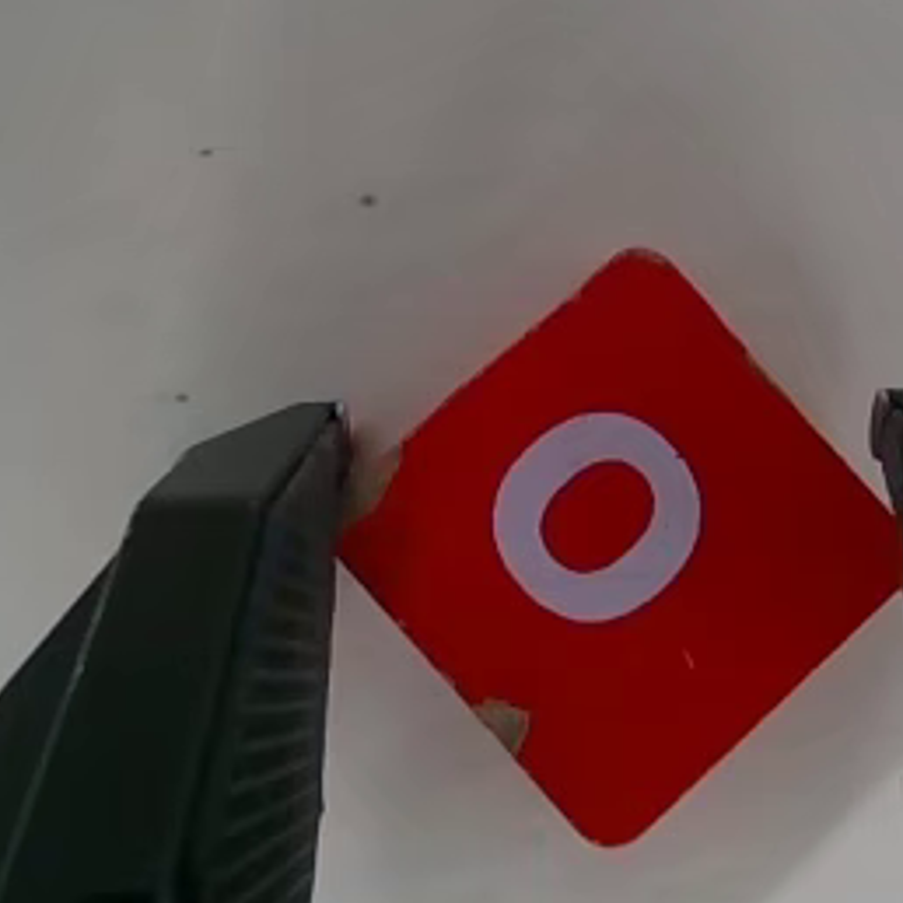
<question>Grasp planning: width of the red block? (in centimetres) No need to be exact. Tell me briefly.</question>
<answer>3 centimeters wide.</answer>
